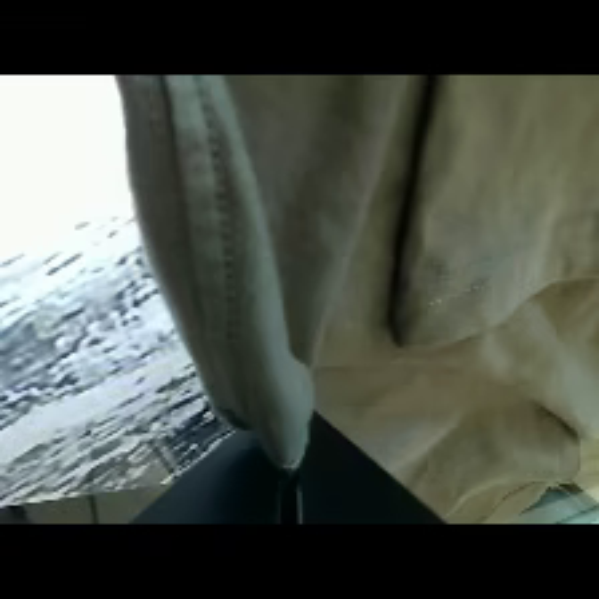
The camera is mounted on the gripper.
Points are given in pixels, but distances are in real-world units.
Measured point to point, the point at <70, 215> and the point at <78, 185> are 0.8cm apart.
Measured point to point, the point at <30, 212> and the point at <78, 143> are 2.1cm apart.
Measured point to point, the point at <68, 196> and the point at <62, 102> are 2.2cm apart.
